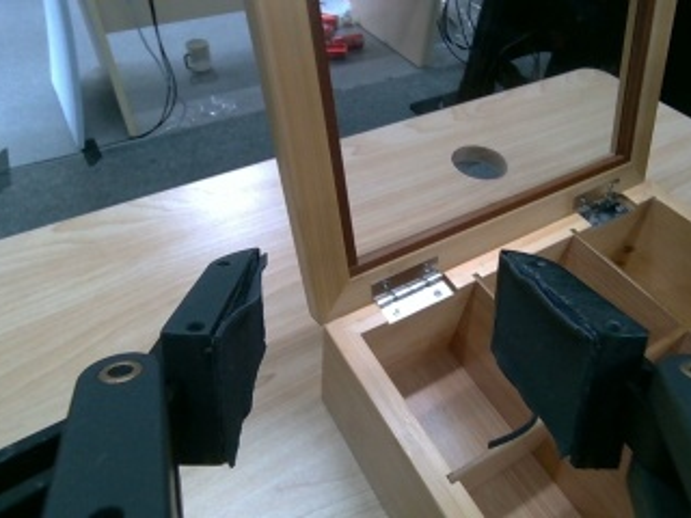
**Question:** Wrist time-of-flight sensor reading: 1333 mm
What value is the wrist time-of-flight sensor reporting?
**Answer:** 1333 mm

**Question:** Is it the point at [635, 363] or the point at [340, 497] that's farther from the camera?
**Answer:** The point at [340, 497] is further away.

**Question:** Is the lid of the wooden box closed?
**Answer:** No, it's open.

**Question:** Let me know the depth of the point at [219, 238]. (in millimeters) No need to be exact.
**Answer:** Close to 341 mm.

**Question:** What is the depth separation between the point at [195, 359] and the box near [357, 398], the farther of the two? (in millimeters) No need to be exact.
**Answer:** Depth difference is 133 mm.

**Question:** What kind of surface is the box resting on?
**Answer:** A light wood-grain table.

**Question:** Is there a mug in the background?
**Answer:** Yes, a light-coloured mug is on the floor in the background.

